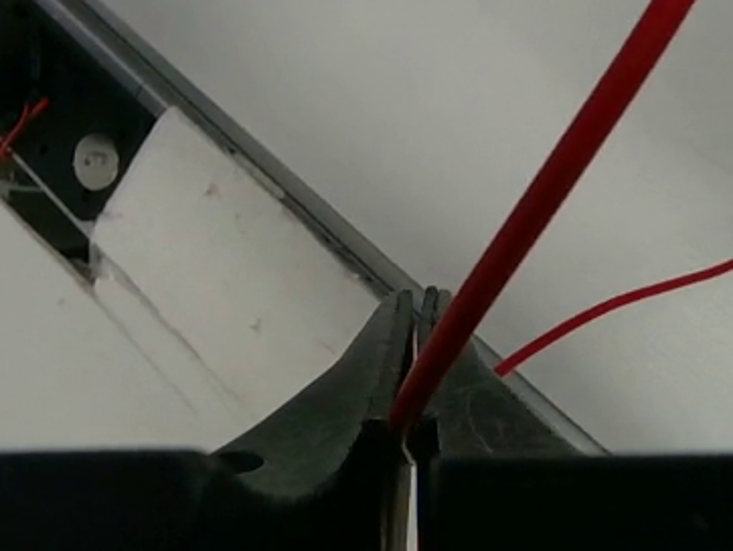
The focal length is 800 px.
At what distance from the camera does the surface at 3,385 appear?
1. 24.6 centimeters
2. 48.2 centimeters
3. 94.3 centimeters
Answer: 2
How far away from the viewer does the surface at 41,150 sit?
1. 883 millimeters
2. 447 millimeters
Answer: 2
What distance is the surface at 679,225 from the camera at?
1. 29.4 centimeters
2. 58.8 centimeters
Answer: 1
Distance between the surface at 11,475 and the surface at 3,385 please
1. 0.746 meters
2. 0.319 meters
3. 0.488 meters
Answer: 3
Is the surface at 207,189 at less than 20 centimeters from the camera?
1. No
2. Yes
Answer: 1
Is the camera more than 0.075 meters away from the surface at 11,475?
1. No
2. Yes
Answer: 1
